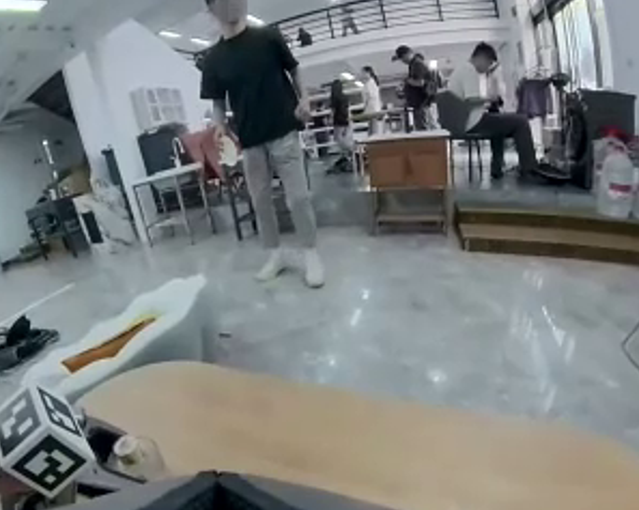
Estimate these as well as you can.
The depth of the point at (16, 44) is 2.54 m.
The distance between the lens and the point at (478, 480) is 0.35 m.
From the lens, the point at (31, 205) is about 4.79 m away.
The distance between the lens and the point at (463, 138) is 3.25 m.
